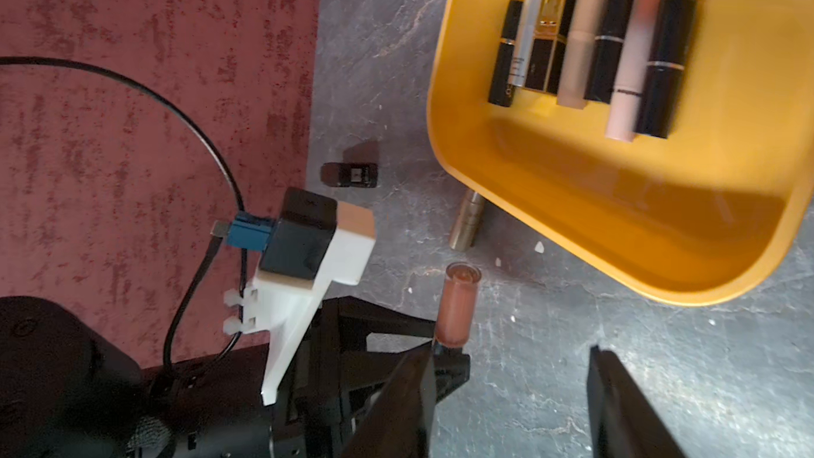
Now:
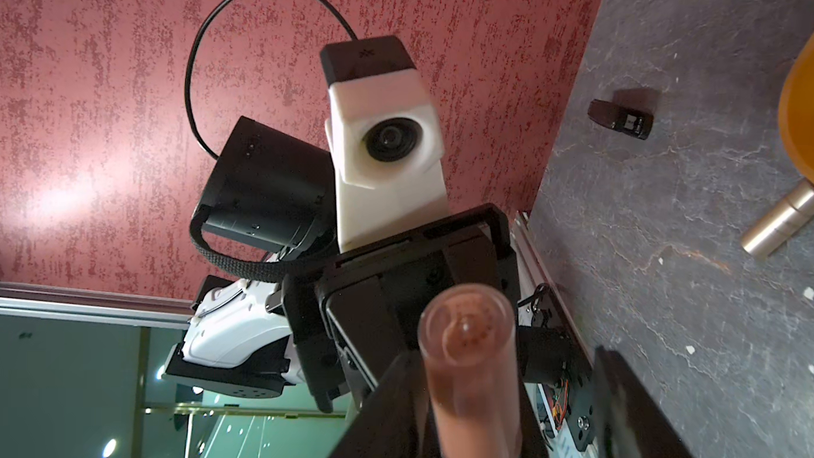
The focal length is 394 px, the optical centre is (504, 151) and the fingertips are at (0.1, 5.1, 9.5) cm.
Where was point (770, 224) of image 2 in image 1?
[461, 222]
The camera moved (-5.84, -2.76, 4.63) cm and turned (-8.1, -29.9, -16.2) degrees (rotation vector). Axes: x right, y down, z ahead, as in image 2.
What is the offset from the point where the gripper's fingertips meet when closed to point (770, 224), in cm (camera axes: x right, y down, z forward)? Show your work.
Same point in image 1: (461, 222)
Lens distortion: small
Corrected for the turn = (461, 222) rotated by (8.1, 29.9, 16.2) degrees = (661, 183)
Shift in x = 661 − 770 = -109 px
Pixels from centre = 661 − 504 = 157 px
Depth = (focal length × move right − pixels from centre × move ahead) / shift = (394 × (-5.84) − 157 × 4.63) / (-109) = (-2300.96 − 726.91) / (-109) = -3027.87 / (-109) = 27.8 cm
Right of the camera ≈ 18.8 cm
Down from the camera ≈ 4.9 cm
From the fingertips = (right, down, depth) − fingertips = (18.8, 4.9, 27.8) − (0.1, 5.1, 9.5) = (18.7, -0.2, 18.3) cm
Would closing now pinch that exact spot? no
